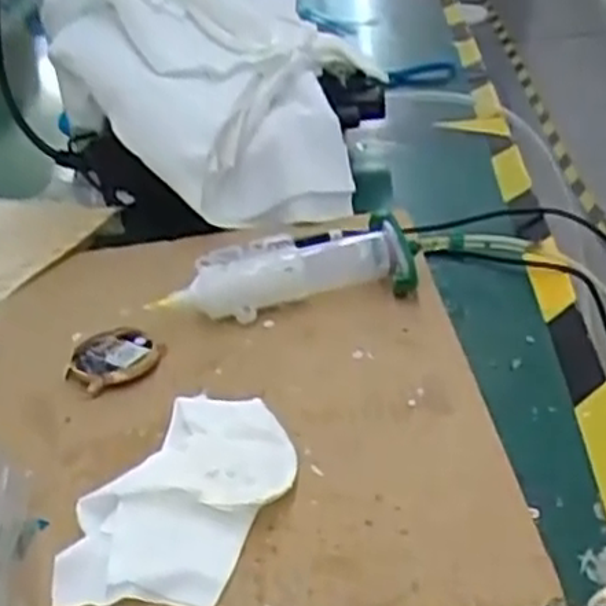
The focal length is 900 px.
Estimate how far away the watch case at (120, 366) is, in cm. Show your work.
Endpoints: (66, 377), (158, 344)
Actual size ≈ 5.0 cm
Size in pixels = √((158 − 66)² + (377 − 344)²) = 98 px
Depth = focal length × actual size / size in pixels = 900 × 5.0 / 98 = 45.9 cm
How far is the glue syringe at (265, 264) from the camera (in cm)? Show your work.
Endpoints: (147, 307), (415, 261)
Actual size ≈ 14.9 cm
Size in pixels = √((415 − 147)² + (307 − 261)²) = 272 px
Depth = focal length × actual size / size in pixels = 900 × 14.9 / 272 = 49.3 cm
